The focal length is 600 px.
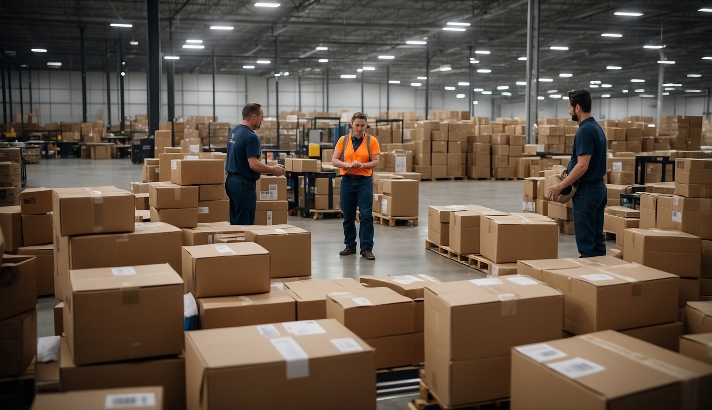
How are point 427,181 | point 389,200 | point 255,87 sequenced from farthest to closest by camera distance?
point 255,87
point 427,181
point 389,200

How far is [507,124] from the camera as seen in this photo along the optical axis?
70.4 ft

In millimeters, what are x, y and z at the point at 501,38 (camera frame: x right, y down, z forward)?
(6134, -7009, 25031)

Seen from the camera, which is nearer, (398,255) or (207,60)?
(398,255)

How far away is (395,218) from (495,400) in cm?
642

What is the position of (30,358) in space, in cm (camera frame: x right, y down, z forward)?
(-175, 82, 320)

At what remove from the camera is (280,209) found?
316 inches

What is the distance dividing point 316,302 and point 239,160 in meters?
2.33

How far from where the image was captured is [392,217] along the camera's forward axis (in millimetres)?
9156

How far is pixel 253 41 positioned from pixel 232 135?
2505 cm

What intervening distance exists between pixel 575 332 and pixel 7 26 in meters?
28.3

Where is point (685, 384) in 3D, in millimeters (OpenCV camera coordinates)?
(1156, 629, 2092)

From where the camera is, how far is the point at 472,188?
15.1m

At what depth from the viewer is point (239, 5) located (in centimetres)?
2139

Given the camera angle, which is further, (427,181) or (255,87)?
(255,87)

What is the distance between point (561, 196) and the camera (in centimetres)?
473

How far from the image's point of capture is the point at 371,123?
66.3 feet

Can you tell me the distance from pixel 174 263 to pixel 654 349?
2.72 meters

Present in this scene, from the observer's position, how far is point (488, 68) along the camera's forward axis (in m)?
34.7

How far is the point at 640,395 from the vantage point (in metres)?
2.02

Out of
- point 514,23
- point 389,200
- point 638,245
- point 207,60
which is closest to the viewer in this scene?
point 638,245

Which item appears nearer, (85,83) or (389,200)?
(389,200)

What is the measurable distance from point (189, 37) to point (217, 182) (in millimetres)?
24902
